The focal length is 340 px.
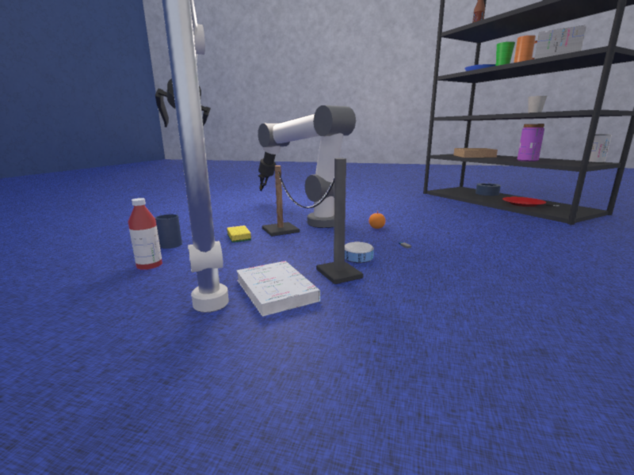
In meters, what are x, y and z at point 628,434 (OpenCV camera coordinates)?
(0.369, 0.233, 0.397)

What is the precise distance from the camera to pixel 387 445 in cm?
38.6

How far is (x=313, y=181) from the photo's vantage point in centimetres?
121.3

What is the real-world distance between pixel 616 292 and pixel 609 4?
3.828 ft

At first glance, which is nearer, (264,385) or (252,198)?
(264,385)

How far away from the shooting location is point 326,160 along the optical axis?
46.12 inches

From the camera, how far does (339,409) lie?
1.429 feet

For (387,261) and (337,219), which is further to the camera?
(387,261)

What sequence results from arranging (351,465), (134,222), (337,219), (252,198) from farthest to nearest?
(252,198) → (134,222) → (337,219) → (351,465)

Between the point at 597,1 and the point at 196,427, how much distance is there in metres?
1.76

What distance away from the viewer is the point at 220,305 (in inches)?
26.63

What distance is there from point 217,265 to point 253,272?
141 mm

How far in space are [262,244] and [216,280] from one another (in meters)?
0.40

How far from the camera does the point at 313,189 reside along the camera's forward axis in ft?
4.01

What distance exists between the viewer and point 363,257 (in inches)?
35.65

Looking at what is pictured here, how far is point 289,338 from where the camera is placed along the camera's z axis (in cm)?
58.6

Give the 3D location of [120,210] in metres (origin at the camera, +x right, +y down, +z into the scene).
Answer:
(-0.912, -0.127, 1.554)
